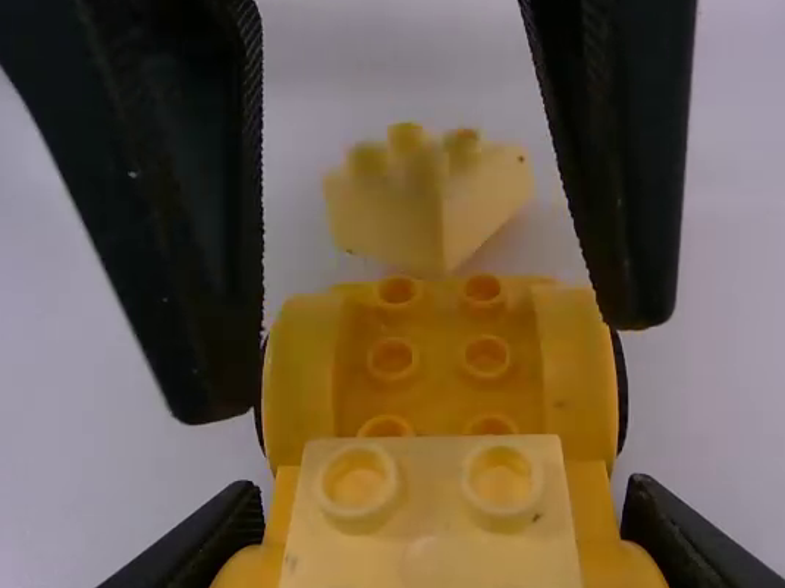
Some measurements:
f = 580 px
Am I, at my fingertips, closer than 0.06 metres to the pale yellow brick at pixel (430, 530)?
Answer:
yes
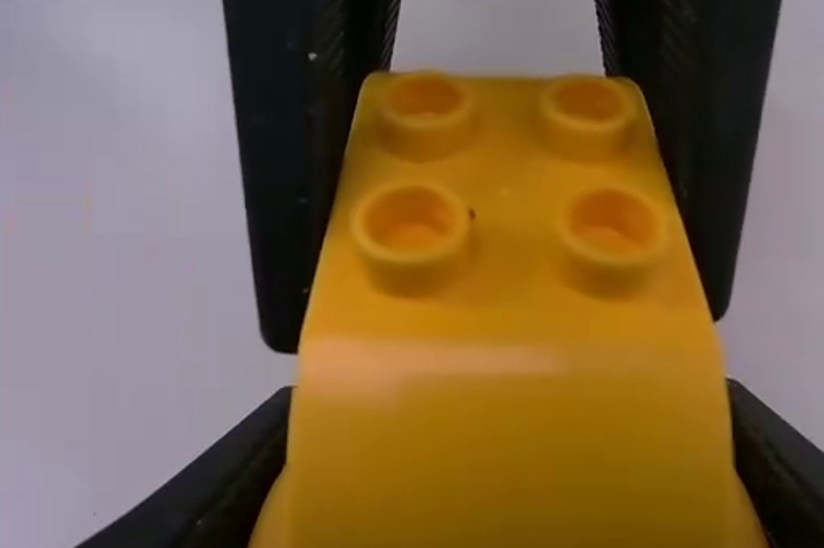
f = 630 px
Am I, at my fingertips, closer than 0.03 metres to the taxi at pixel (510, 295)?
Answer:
no
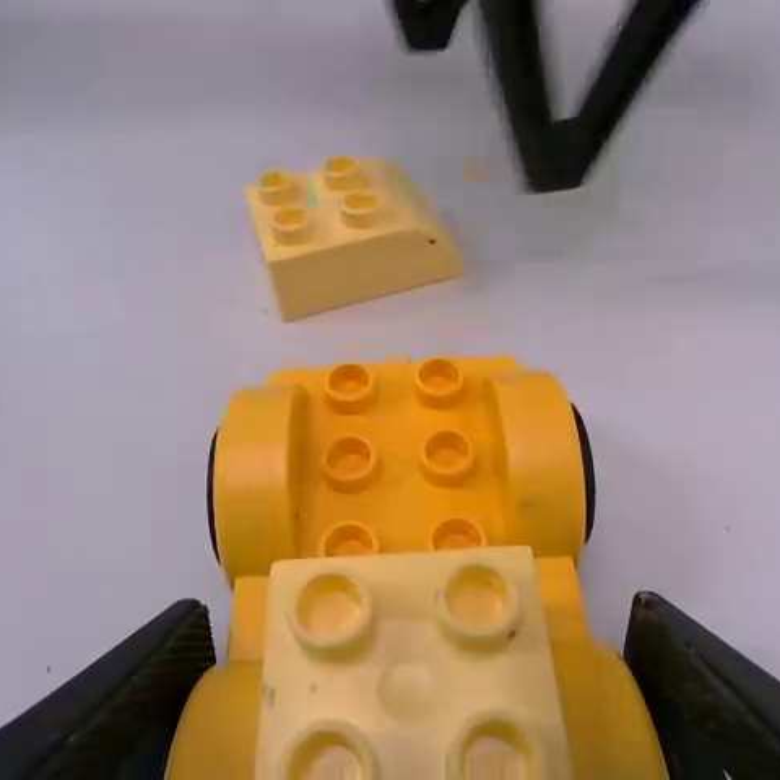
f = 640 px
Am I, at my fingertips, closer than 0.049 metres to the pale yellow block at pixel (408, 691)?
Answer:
yes
